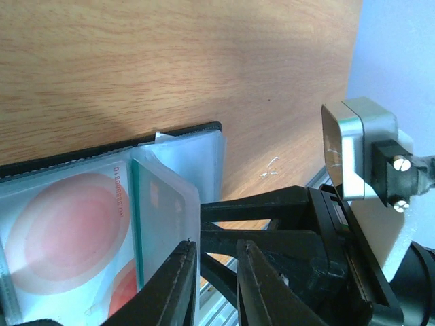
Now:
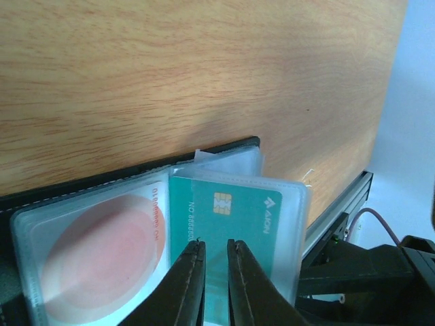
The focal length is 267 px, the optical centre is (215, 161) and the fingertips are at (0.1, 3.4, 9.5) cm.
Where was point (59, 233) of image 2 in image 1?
[22, 208]
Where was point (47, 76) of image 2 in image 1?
[6, 57]
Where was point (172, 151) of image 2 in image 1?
[135, 133]
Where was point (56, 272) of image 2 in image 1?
[20, 244]
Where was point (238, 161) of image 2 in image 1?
[199, 143]
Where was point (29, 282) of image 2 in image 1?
out of view
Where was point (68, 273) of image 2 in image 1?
[33, 246]
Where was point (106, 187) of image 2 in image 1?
[67, 166]
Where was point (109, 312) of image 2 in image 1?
[78, 284]
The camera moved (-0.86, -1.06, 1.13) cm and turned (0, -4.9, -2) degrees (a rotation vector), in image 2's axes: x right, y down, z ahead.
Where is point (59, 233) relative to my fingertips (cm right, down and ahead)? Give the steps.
In image 1: (22, 208)
Lens distortion: small
With the camera's turn undone = (22, 208) rotated by (0, 4.9, 2) degrees = (53, 199)
Shift in y = 199 - 233 = -34 px
Pixels from centre = 199 - 161 = 38 px
Depth = (focal length * move down - pixels from centre * move ahead) / shift = (267 * (-1.06) - 38 * 1.13) / (-34) = (-283.02 - 42.94) / (-34) = -325.96 / (-34) = 9.6 cm
Right of the camera = (x - centre x) * depth / focal length = (59 - 215) * 9.6 / 267 = -5.6 cm
Down from the camera = (y - centre y) * depth / focal length = (233 - 161) * 9.6 / 267 = 2.6 cm
From the fingertips = (right, down, depth) - fingertips = (-5.6, 2.6, 9.6) - (0.1, 3.4, 9.5) = (-5.7, -0.8, 0.1) cm
Between the fingers? no
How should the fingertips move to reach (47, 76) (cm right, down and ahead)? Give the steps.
In image 1: (6, 57)
Lens distortion: small
With the camera's turn undone = (6, 57) rotated by (0, 4.9, 2) degrees = (44, 57)
Shift in y = 57 - 76 = -19 px
Pixels from centre = 57 - 161 = -104 px
Depth = (focal length * move down - pixels from centre * move ahead) / shift = (267 * (-1.06) - (-104) * 1.13) / (-19) = (-283.02 - (-117.52)) / (-19) = -165.5 / (-19) = 8.7 cm
Right of the camera = (x - centre x) * depth / focal length = (47 - 215) * 8.7 / 267 = -5.5 cm
Down from the camera = (y - centre y) * depth / focal length = (76 - 161) * 8.7 / 267 = -2.8 cm
From the fingertips = (right, down, depth) - fingertips = (-5.5, -2.8, 8.7) - (0.1, 3.4, 9.5) = (-5.6, -6.2, -0.8) cm
Between the fingers? no
